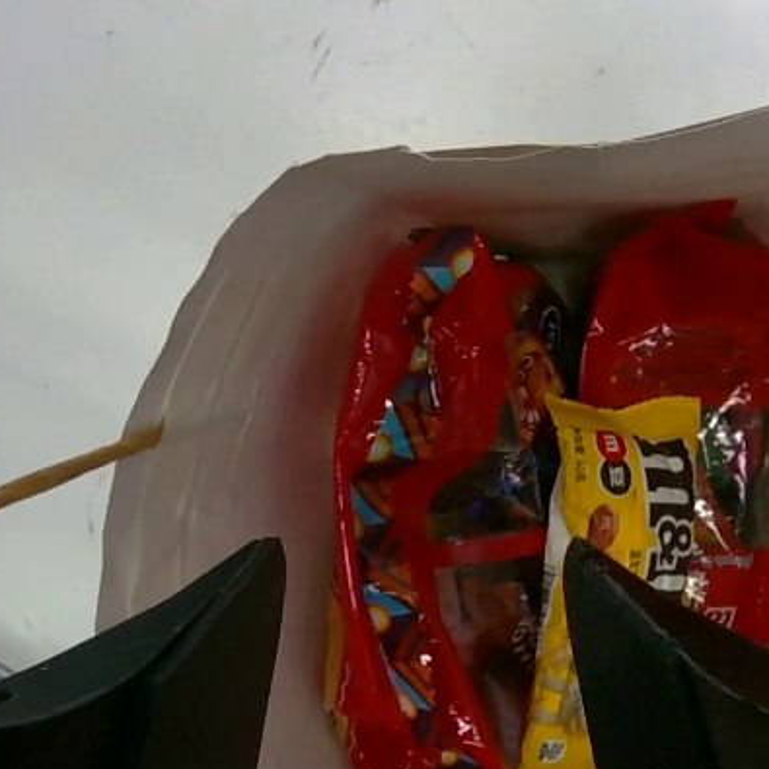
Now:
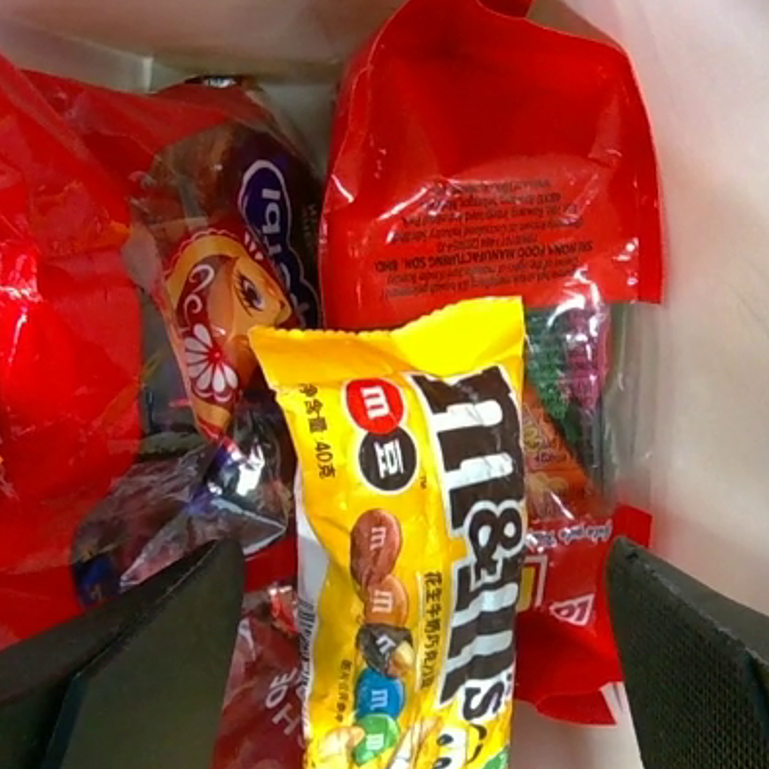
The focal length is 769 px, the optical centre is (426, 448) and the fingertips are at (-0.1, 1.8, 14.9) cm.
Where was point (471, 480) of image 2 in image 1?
[662, 500]
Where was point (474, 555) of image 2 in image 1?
[660, 547]
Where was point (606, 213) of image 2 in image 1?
[761, 352]
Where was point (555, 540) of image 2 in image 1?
[712, 562]
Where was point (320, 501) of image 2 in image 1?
[574, 494]
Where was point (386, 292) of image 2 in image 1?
[618, 387]
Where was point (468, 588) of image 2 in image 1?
[655, 568]
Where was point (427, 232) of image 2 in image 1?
[648, 354]
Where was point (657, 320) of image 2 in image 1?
out of view
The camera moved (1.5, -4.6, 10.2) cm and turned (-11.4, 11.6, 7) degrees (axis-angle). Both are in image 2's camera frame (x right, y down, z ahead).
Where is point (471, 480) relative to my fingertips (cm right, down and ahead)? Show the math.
Same point in image 1: (662, 500)
Lens distortion: small
With the camera's turn undone = (662, 500) rotated by (11.4, -11.6, -7) degrees = (496, 328)
Shift in y = 328 - 480 = -152 px
Pixels from centre = 328 - 448 = -120 px
Depth = (focal length * move down - pixels from centre * move ahead) / shift = (769 * (-4.6) - (-120) * 10.2) / (-152) = (-3537.4 - (-1224)) / (-152) = -2313.4 / (-152) = 15.2 cm
Right of the camera = (x - centre x) * depth / focal length = (471 - 426) * 15.2 / 769 = 0.9 cm
Down from the camera = (y - centre y) * depth / focal length = (480 - 448) * 15.2 / 769 = 0.6 cm
Offset = (right, down, depth) - fingertips = (0.9, 0.6, 15.2) - (-0.1, 1.8, 14.9) = (1.0, -1.2, 0.3) cm
Between the fingers? maybe
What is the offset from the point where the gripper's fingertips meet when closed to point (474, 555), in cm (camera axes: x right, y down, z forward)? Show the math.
Same point in image 1: (660, 547)
Lens distortion: small
With the camera's turn undone = (660, 547) rotated by (11.4, -11.6, -7) degrees = (498, 374)
Shift in y = 374 - 555 = -181 px
Pixels from centre = 374 - 448 = -74 px
Depth = (focal length * move down - pixels from centre * move ahead) / shift = (769 * (-4.6) - (-74) * 10.2) / (-181) = (-3537.4 - (-754.8)) / (-181) = -2782.6 / (-181) = 15.4 cm
Right of the camera = (x - centre x) * depth / focal length = (474 - 426) * 15.4 / 769 = 1.0 cm
Down from the camera = (y - centre y) * depth / focal length = (555 - 448) * 15.4 / 769 = 2.1 cm
Offset = (right, down, depth) - fingertips = (1.0, 2.1, 15.4) - (-0.1, 1.8, 14.9) = (1.1, 0.3, 0.5) cm
Between the fingers? yes
